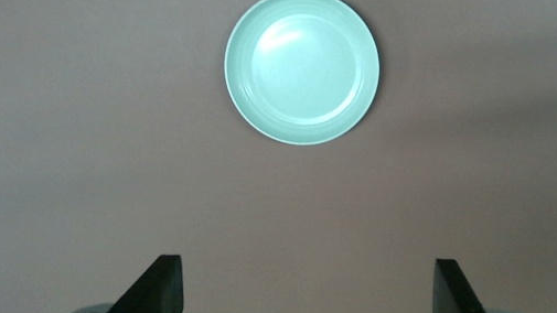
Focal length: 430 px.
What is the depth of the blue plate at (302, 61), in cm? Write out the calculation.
Actual span ≈ 19.8 cm
Edges: (225, 67), (378, 67)
Apparent span = 378 − 225 = 153 px
Depth = focal length × actual span / apparent span = 430 × 19.8 / 153 = 55.6 cm
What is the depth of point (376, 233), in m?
0.620
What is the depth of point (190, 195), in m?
0.620
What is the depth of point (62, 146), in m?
0.612
